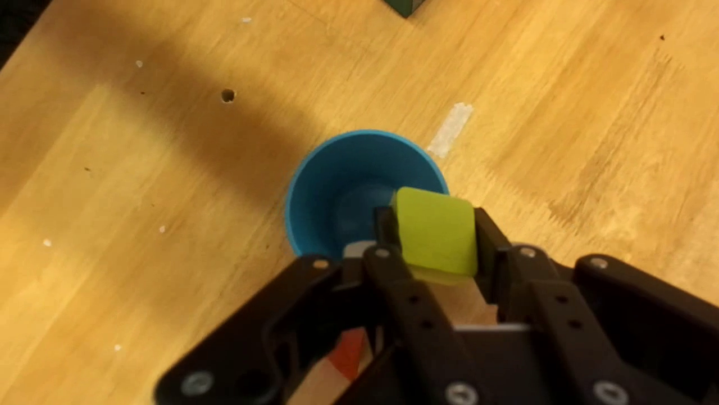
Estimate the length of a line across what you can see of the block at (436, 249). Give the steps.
True span ≈ 3.5 cm
Edge pixels: (432, 192), (439, 282)
Span in the image = √((439 − 432)² + (282 − 192)²) = 90 px
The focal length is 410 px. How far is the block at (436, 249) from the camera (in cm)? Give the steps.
Distance = focal length × true span ÷ span in the image = 410 × 3.5 ÷ 90 = 15.9 cm
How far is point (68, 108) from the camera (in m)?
0.30
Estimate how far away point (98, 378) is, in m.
0.28
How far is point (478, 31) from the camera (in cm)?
28.5
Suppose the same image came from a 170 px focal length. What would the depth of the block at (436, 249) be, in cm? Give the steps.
Distance = focal length × true span ÷ span in the image = 170 × 3.5 ÷ 90 = 6.6 cm
